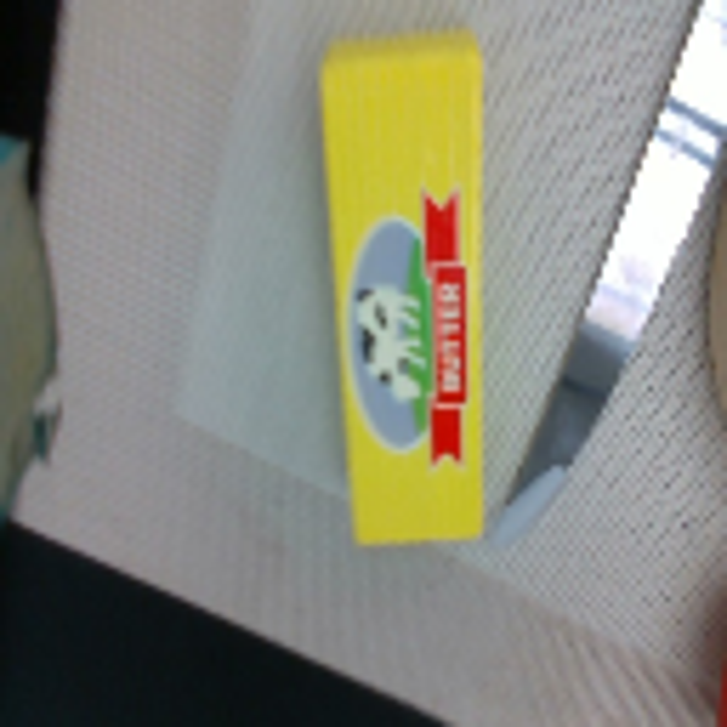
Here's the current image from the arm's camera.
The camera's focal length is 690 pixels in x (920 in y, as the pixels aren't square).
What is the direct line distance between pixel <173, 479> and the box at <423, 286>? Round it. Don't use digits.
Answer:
three inches
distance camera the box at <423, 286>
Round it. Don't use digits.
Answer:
seven inches
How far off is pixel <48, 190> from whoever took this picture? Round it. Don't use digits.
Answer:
seven inches
